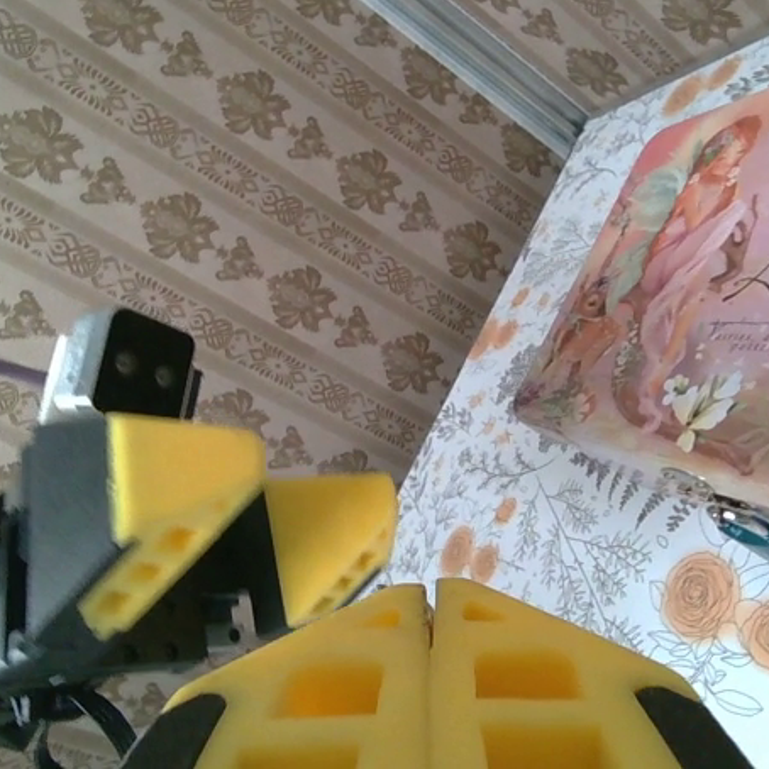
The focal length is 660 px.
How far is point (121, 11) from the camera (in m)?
0.600
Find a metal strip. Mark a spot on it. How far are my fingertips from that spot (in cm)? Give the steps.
Where the fingertips would meet: pixel (428, 614), depth ≈ 9.3 cm
Metal strip: pixel (458, 49), depth ≈ 69.9 cm
Ahead = object depth − fingertip depth = 69.9 − 9.3 = 60.6 cm
Right of the fingertips ≈ 3.9 cm
Down from the fingertips ≈ -36.7 cm
Distance = √(ahead² + right² + down²) = √(60.6² + 3.9² + (-36.7)²) = 71.0 cm
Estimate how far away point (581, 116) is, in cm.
73.5
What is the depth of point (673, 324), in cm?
27.1
